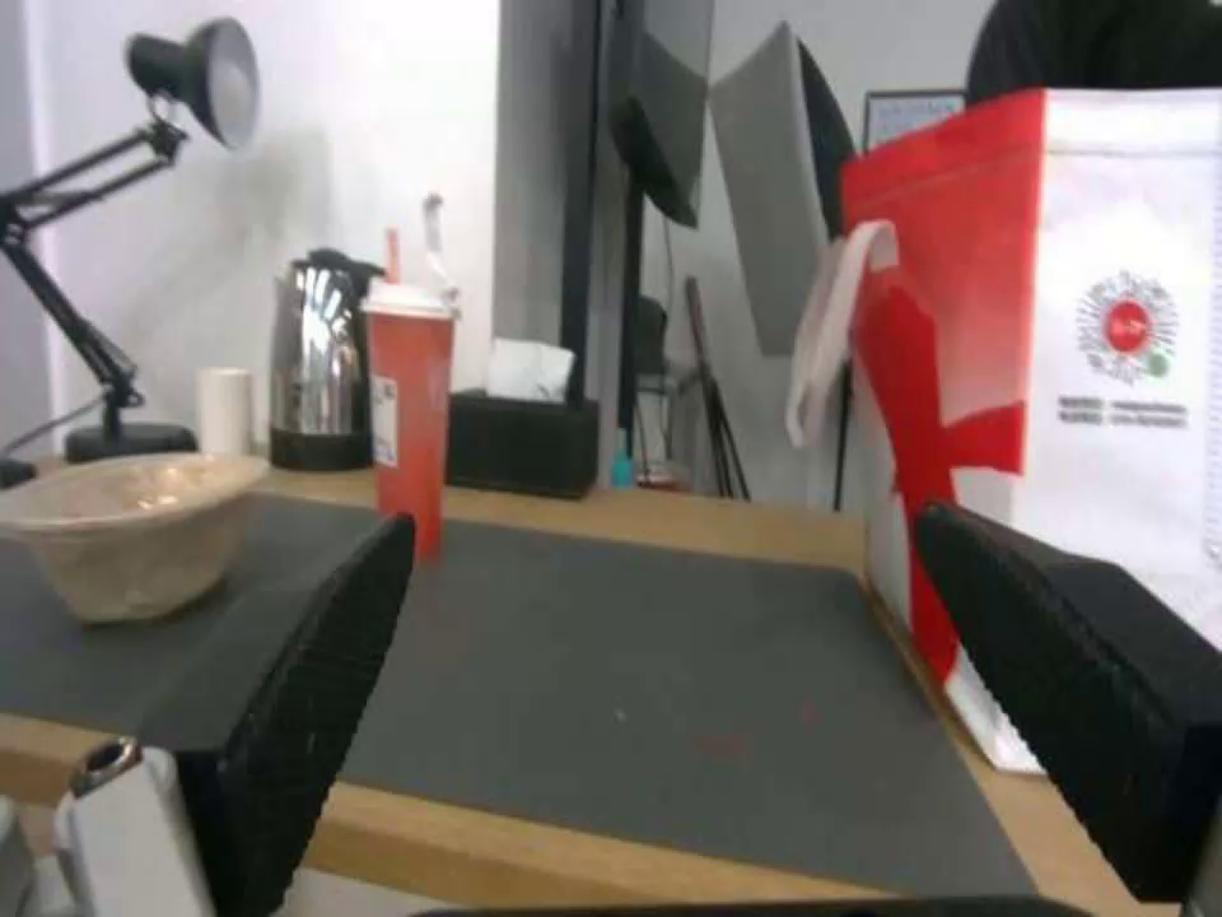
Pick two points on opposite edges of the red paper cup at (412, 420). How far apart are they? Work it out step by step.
True span ≈ 6.5 cm
Edge pixels: (373, 420), (447, 420)
Apparent span = 447 − 373 = 74 px
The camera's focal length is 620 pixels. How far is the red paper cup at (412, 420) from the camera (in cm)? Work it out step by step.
Distance from the camera = focal length × true span ÷ apparent span = 620 × 6.5 ÷ 74 = 54.5 cm
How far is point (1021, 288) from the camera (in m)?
0.34
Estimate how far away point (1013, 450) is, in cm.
34.5
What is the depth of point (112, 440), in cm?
83.6
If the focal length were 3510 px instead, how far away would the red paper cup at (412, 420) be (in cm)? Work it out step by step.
Distance from the camera = focal length × true span ÷ apparent span = 3510 × 6.5 ÷ 74 = 308.3 cm
